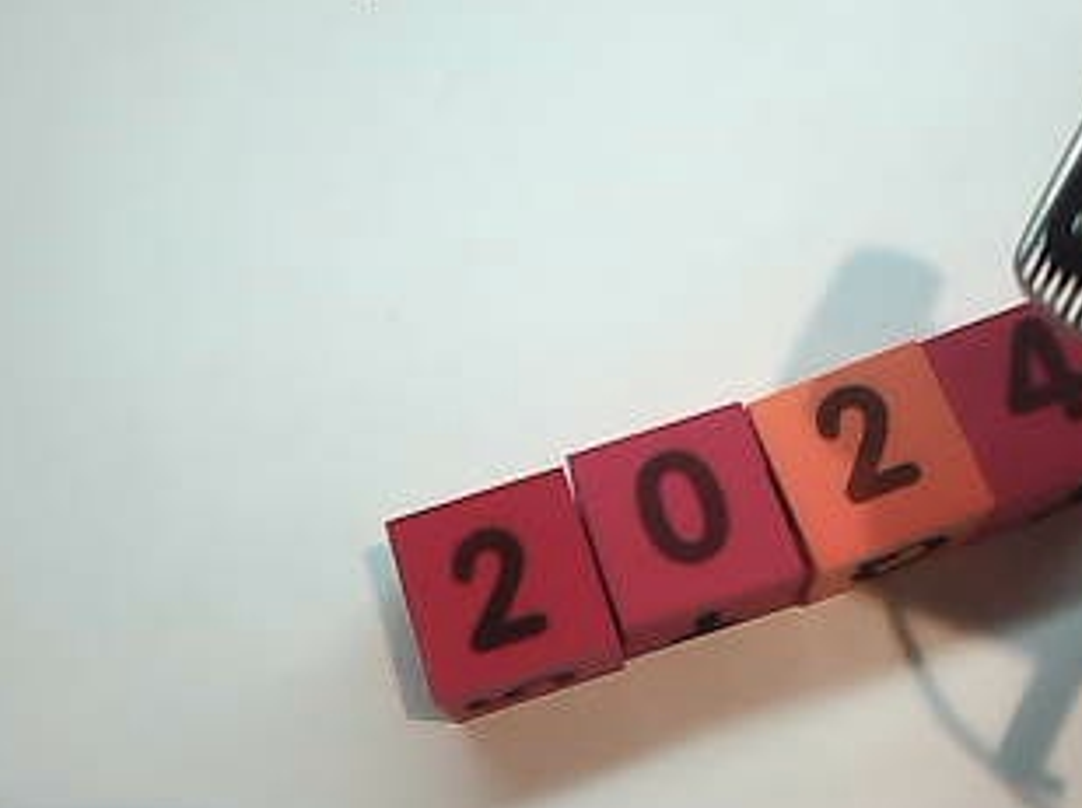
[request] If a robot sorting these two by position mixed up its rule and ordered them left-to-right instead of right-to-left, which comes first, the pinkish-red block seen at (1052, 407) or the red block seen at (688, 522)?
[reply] the red block
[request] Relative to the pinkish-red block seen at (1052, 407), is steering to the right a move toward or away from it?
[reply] toward
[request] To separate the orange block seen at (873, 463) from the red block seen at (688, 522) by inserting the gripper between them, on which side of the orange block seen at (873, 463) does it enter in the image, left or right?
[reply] left
